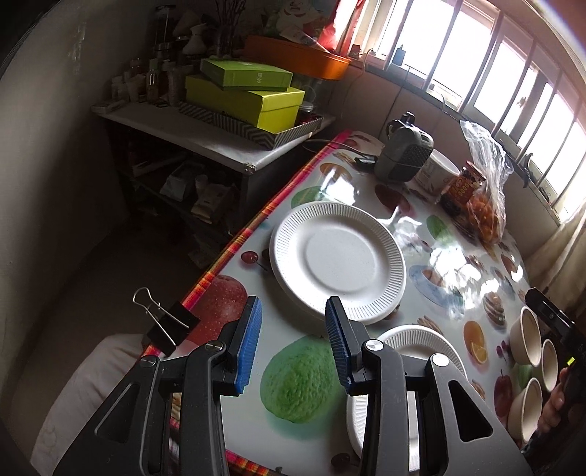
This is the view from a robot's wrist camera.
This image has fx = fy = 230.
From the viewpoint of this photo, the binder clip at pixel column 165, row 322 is 0.18 m away.
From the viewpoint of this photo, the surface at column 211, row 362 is 0.07 m away.
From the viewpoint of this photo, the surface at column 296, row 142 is 0.48 m away.
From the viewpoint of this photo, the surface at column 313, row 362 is 0.19 m away.
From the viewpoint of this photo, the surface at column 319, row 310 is 0.22 m away.
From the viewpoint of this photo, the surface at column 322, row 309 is 0.22 m away.
